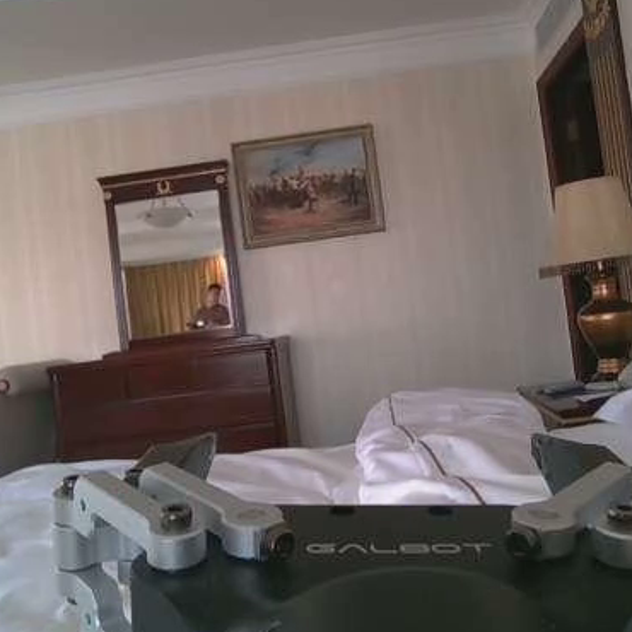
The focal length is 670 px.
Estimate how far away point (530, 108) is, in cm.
365.0
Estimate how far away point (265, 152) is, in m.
3.715
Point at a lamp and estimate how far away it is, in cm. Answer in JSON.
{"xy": [598, 229], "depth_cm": 229.2}
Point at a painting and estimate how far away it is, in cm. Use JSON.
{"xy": [306, 187], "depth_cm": 370.1}
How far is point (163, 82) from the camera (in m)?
3.755
